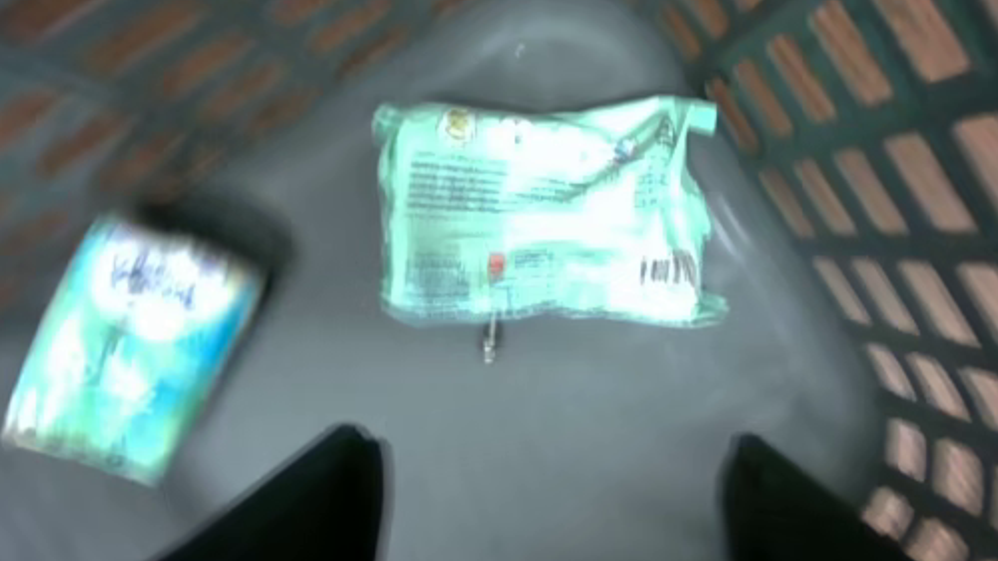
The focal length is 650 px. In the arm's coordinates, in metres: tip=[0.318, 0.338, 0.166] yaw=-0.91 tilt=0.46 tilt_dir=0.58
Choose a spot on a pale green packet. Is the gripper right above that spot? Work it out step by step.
Pale green packet: pixel (545, 206)
Spot straight below the gripper: (529, 325)
Gap right in the picture ~ 0.004 m
Gap up in the picture ~ 0.043 m
Picture right, in the arm's axes = (cos(yaw), sin(yaw)) = (cos(-0.91), sin(-0.91)) = (0.614, -0.790)
Picture up, in the arm's axes = (-sin(yaw), cos(yaw)) = (0.790, 0.614)
Move = gap right * picture right + gap up * picture up = 0.004 * (0.614, -0.790) + 0.043 * (0.790, 0.614) = (0.036, 0.023) m
New position = tip + move = (0.318, 0.338) + (0.036, 0.023) = (0.354, 0.361) m
Distance to move = sqrt(0.036**2 + 0.023**2) = 0.043 m
Lined up (within 0.02 m)? 0.043 >= 0.02, so no
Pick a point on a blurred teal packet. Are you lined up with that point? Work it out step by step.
Blurred teal packet: pixel (136, 348)
Spot straight below the gripper: (529, 325)
Gap right in the picture ~ -0.126 m
Gap up in the picture ~ -0.004 m
Picture right, in the arm's axes = (cos(yaw), sin(yaw)) = (cos(-0.91), sin(-0.91)) = (0.614, -0.790)
Picture up, in the arm's axes = (-sin(yaw), cos(yaw)) = (0.790, 0.614)
Move = gap right * picture right + gap up * picture up = -0.126 * (0.614, -0.790) + (-0.004) * (0.790, 0.614) = (-0.081, 0.097) m
New position = tip + move = (0.318, 0.338) + (-0.081, 0.097) = (0.237, 0.435) m
Distance to move = sqrt((-0.081)**2 + 0.097**2) = 0.126 m
Lined up (within 0.02 m)? 0.126 >= 0.02, so no
